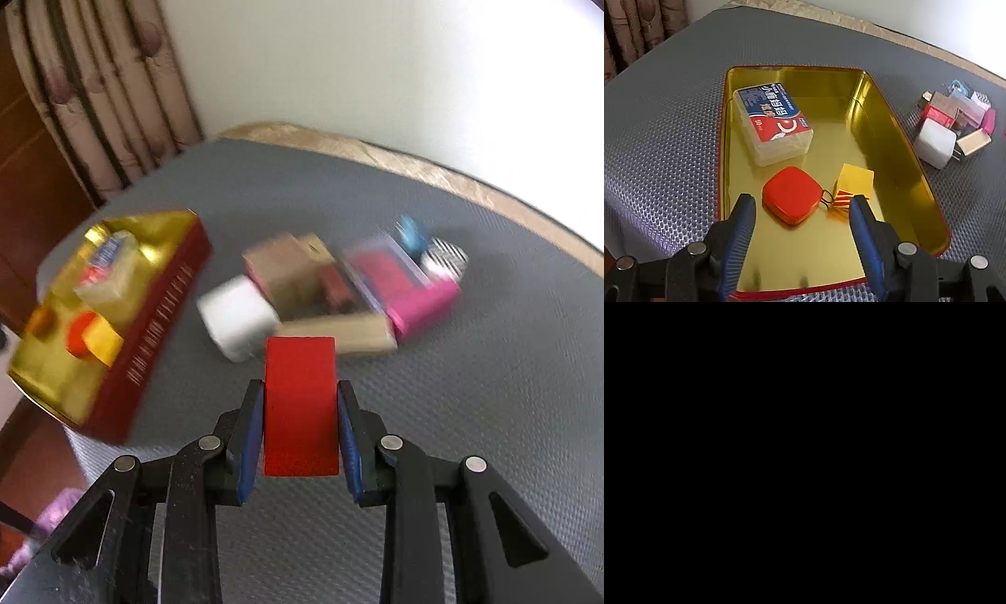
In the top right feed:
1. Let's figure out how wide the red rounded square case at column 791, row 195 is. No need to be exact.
5cm
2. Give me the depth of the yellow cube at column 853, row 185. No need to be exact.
21cm
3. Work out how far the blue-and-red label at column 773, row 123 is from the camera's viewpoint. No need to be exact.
24cm
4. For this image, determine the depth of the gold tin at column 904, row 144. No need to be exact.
24cm
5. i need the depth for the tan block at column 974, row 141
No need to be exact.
29cm
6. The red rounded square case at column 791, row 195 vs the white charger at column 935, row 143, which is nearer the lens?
The red rounded square case
